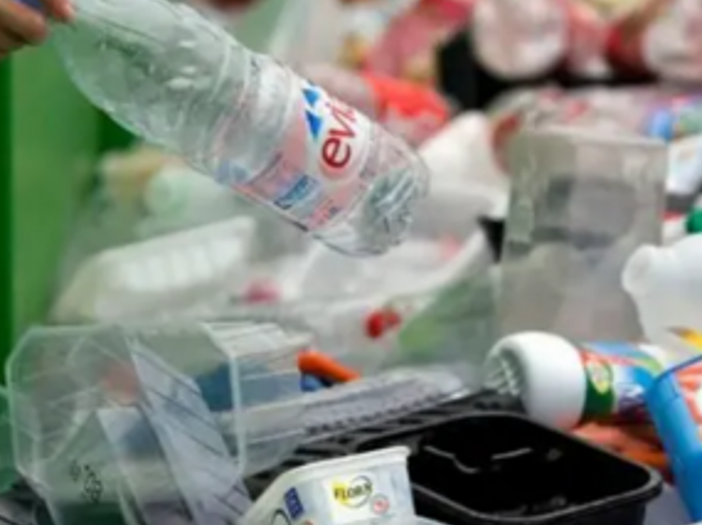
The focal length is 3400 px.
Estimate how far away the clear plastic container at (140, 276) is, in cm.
279.2
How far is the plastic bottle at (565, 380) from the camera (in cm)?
227.3
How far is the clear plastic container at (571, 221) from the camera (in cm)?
255.6
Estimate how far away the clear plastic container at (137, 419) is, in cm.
217.6
